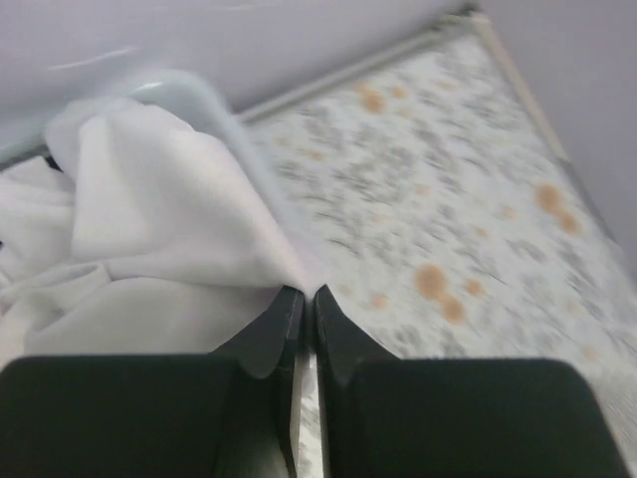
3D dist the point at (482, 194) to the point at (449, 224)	62 mm.
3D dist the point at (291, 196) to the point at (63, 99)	221 mm.
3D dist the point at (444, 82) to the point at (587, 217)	255 mm.
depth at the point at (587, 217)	500 mm.
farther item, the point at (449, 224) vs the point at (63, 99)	The point at (449, 224).
